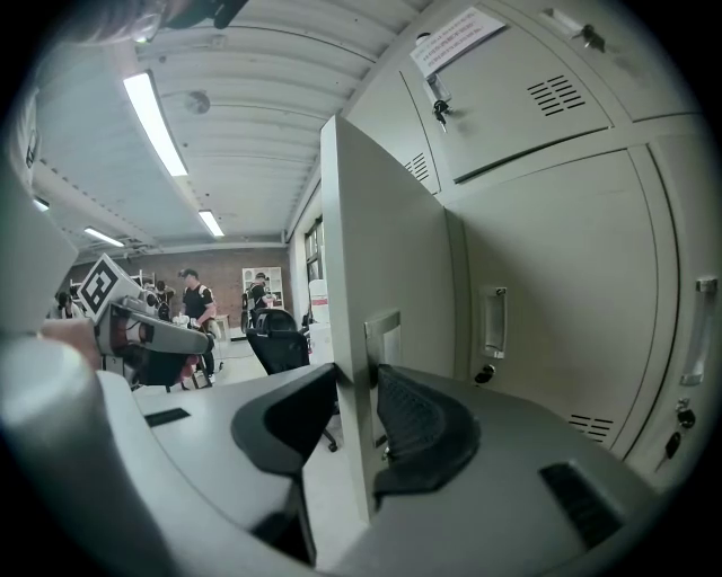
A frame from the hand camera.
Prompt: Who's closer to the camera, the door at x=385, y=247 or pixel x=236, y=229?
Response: door at x=385, y=247

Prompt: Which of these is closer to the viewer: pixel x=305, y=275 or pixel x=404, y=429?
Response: pixel x=404, y=429

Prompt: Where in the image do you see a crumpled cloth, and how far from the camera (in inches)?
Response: crumpled cloth not visible

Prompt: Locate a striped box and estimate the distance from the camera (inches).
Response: no striped box in this image

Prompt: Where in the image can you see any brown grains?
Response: not in the image

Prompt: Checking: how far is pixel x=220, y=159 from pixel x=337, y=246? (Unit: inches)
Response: 104.6

